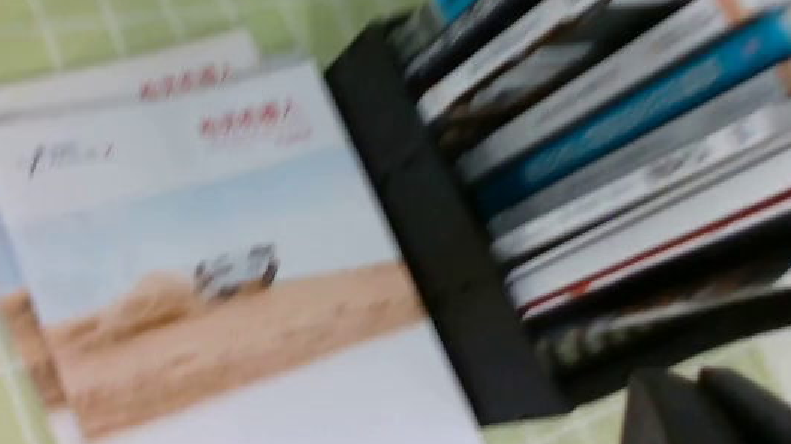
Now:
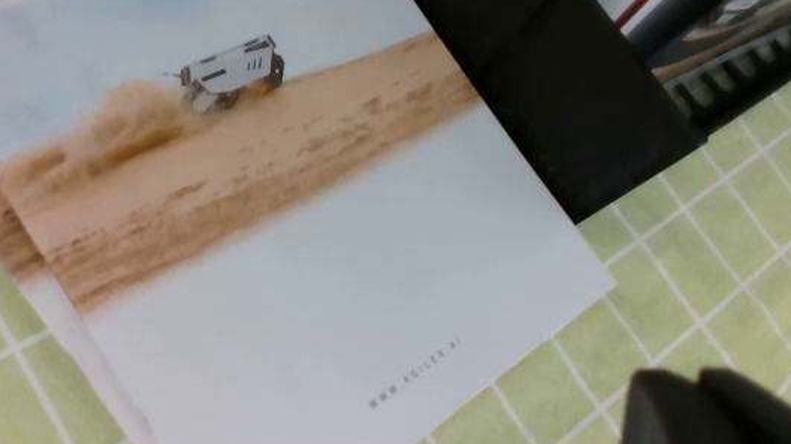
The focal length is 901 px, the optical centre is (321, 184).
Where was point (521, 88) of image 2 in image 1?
[452, 318]
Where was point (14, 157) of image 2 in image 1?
[60, 323]
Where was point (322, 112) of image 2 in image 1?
[296, 311]
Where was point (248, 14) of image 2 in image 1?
[257, 225]
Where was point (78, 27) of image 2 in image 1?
[129, 224]
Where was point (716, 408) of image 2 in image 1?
on the gripper
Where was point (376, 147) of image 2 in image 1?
[331, 344]
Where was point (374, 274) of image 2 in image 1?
out of view
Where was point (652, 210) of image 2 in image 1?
[550, 423]
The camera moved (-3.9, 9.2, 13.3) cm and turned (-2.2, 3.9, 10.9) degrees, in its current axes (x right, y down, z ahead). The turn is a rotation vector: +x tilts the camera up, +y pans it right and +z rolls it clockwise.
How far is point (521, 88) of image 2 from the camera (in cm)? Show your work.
In image 1: (452, 318)
Lens distortion: small
Without the rotation = (452, 318) rotated by (2.2, -3.9, -10.9) degrees = (409, 261)
Shift in y = 261 - 88 = 173 px
Pixels from centre = 261 - 184 = 77 px
Depth = (focal length * move down - pixels from centre * move ahead) / shift = (901 * 9.2 - 77 * 13.3) / 173 = (8289.2 - 1024.1) / 173 = 7265.1 / 173 = 42.0 cm
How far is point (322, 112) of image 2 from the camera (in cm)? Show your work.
In image 1: (296, 311)
Lens distortion: small
Without the rotation = (296, 311) rotated by (2.2, -3.9, -10.9) degrees = (256, 285)
Shift in y = 285 - 112 = 173 px
Pixels from centre = 285 - 184 = 101 px
Depth = (focal length * move down - pixels from centre * move ahead) / shift = (901 * 9.2 - 101 * 13.3) / 173 = (8289.2 - 1343.3) / 173 = 6945.9 / 173 = 40.1 cm
